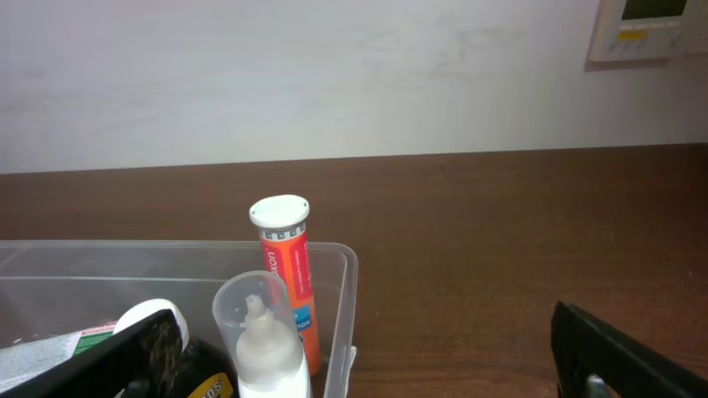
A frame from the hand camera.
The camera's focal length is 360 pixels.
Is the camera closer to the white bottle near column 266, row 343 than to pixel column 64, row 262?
yes
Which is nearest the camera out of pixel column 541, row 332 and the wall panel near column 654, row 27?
pixel column 541, row 332
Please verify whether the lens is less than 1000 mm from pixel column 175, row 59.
yes
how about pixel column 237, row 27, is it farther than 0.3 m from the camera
yes
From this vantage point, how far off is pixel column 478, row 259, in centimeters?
37.5 cm
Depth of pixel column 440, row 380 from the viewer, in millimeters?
261 mm
